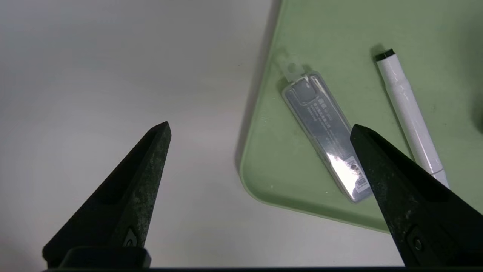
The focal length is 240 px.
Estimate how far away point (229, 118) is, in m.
0.231
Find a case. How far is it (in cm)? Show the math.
Position in the image: (325, 132)
Endpoints: (295, 76), (368, 197)
Size in the image = sqrt((368 - 295)^2 + (197 - 76)^2) = 141 px
Real size: about 13.1 cm
Distance = focal length * real size / size in the image = 240 * 13.1 / 141 = 22.3 cm
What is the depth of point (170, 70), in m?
0.225
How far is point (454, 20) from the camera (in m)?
0.210
